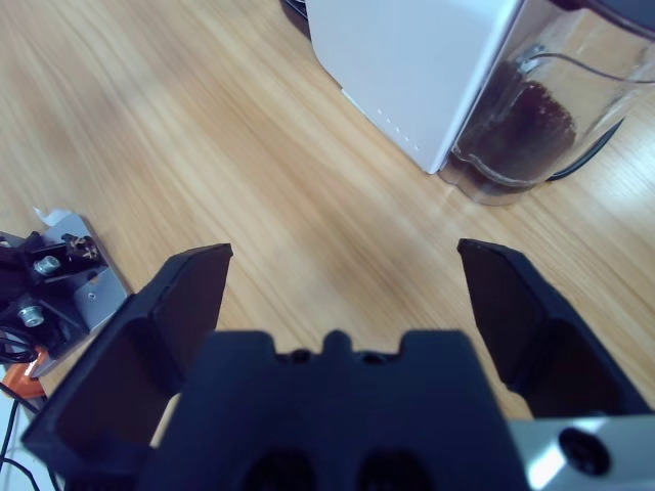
The machine at (409, 61) sits 194 mm from the camera.
The segment joining the spot at pixel (39, 116) and the machine at (409, 61) has a length of 389 mm.
In the real scene, the spot at pixel (295, 125) and the spot at pixel (395, 204) are separated by 124 mm, point to point.
In this photo, of the spot at pixel (10, 160) and the spot at pixel (612, 318), the one closer to the camera is the spot at pixel (612, 318).
Between the spot at pixel (395, 204) and the spot at pixel (39, 116), the nearer to the camera turns out to be the spot at pixel (395, 204).
The depth at the spot at pixel (253, 244) is 267 mm.
The Euclidean distance from the spot at pixel (253, 244) to the spot at pixel (10, 160) measures 288 mm.
